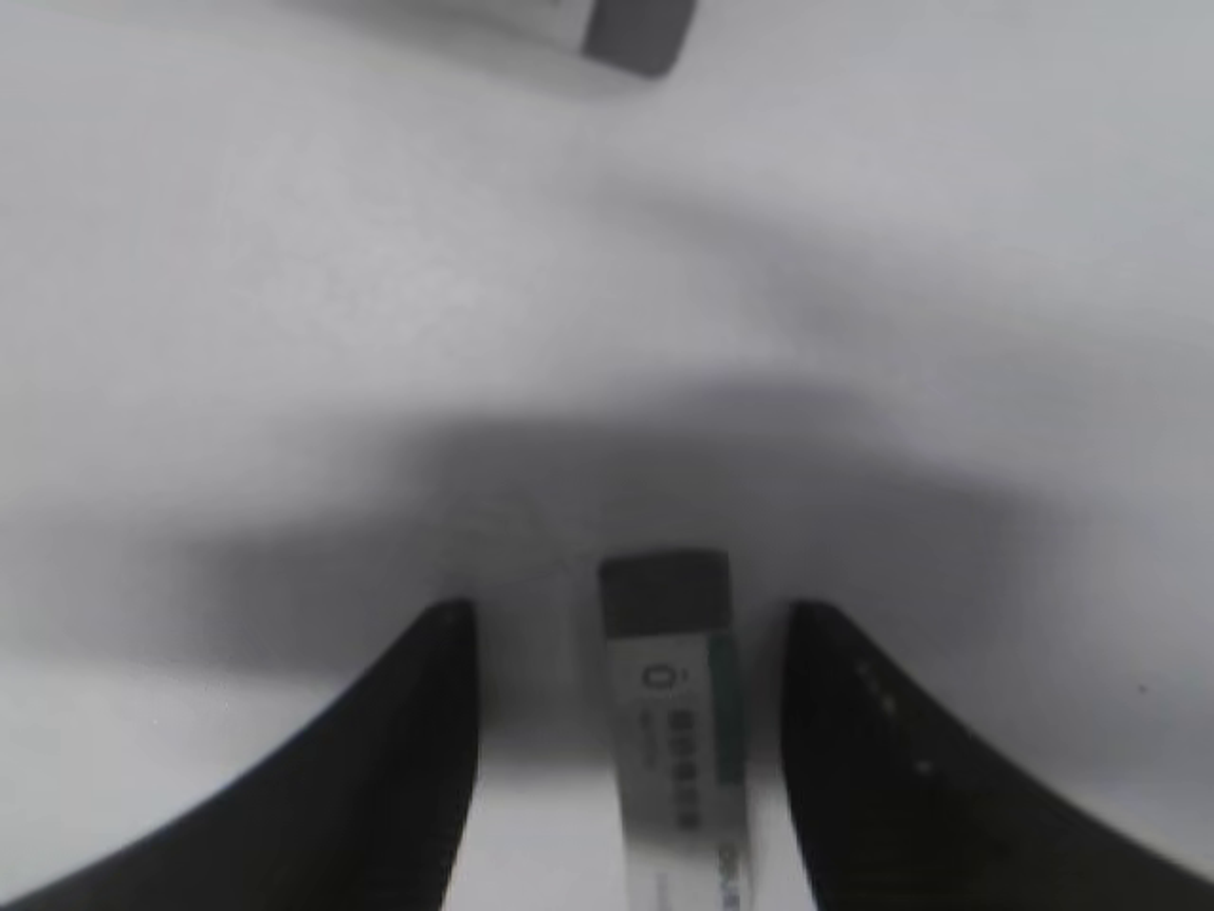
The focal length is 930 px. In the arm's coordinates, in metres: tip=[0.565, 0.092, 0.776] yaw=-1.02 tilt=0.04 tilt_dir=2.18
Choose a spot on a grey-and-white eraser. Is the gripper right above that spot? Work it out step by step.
Grey-and-white eraser: at (674, 750)
Spot straight below the gripper: (625, 668)
Gap right in the picture ≈ 0.006 m
Gap up in the picture ≈ -0.005 m
Picture right, in the arm's axes = (cos(yaw), sin(yaw)) = (cos(-1.02), sin(-1.02)) = (0.523, -0.852)
Picture up, in the arm's axes = (-sin(yaw), cos(yaw)) = (0.852, 0.523)
Move = gap right × picture right + gap up × picture up = 0.006 × (0.523, -0.852) + (-0.005) × (0.852, 0.523) = (-0.001, -0.008) m
Target = tip + move = (0.565, 0.092) + (-0.001, -0.008) = (0.564, 0.084) m
Length of the move = √((-0.001)² + (-0.008)²) = 0.008 m
Lined up (within 0.02 m)? 0.008 < 0.02, so yes
